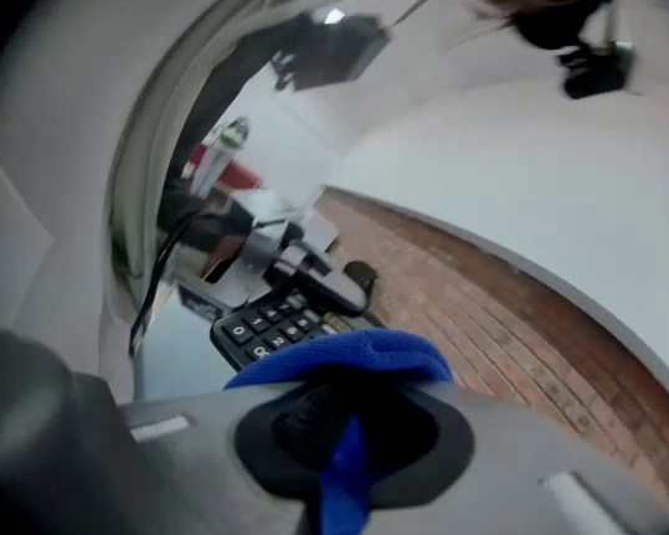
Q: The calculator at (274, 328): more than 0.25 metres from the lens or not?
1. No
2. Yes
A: 1
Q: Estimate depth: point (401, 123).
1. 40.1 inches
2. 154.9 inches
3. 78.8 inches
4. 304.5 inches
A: 3
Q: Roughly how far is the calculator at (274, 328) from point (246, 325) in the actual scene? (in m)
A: 0.020 metres.
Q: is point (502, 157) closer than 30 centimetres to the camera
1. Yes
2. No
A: 2
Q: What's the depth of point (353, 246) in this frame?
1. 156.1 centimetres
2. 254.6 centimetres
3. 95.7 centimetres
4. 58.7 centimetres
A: 1
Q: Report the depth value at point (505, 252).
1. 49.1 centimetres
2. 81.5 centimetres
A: 1
